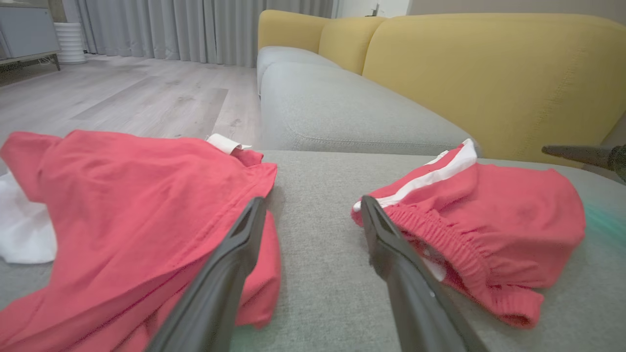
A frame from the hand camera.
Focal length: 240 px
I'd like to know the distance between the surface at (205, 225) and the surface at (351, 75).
around 123.6 cm
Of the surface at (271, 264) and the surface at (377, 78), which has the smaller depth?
the surface at (271, 264)
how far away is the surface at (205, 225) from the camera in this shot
around 14.0 cm
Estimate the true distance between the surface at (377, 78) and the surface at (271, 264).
around 138.5 cm
